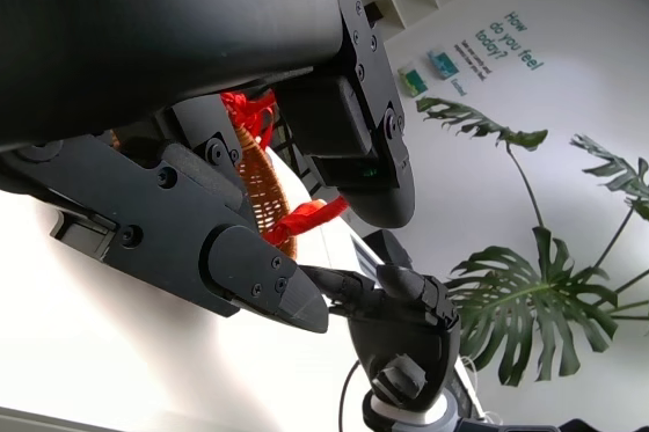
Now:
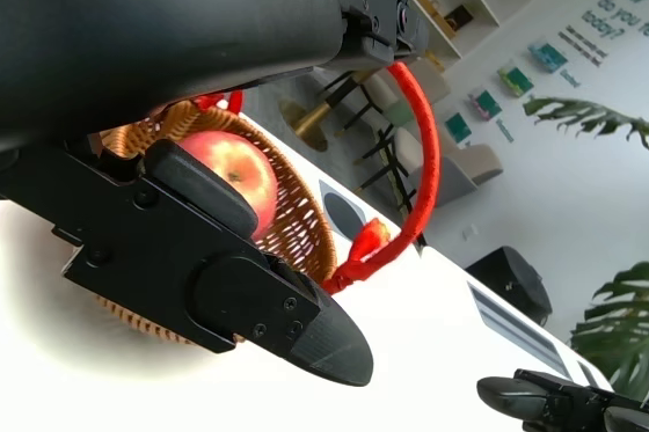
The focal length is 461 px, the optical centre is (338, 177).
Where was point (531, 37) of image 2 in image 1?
[431, 44]
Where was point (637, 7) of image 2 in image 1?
[520, 35]
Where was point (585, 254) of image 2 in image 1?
[450, 242]
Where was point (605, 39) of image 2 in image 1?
[491, 58]
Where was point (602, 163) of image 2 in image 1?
[474, 165]
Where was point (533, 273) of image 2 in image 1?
[405, 255]
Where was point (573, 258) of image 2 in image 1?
[439, 245]
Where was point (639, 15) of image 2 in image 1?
[520, 42]
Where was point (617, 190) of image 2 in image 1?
[482, 190]
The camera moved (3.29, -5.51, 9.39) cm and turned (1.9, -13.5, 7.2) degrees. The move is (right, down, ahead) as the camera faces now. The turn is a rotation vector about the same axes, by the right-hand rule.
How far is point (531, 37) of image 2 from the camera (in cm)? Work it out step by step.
Match in image 1: (431, 44)
Lens distortion: small
Without the rotation = (431, 44) rotated by (-1.9, 13.5, -7.2) degrees = (532, 33)
Shift in y = 33 - 37 = -4 px, too small to triangulate
Estimated depth: about 346.4 cm
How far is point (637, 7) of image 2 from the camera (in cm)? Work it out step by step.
Match in image 1: (520, 35)
Lens distortion: small
Without the rotation = (520, 35) rotated by (-1.9, 13.5, -7.2) degrees = (636, 3)
Shift in y = 3 - 7 = -4 px, too small to triangulate
Estimated depth: about 292.1 cm
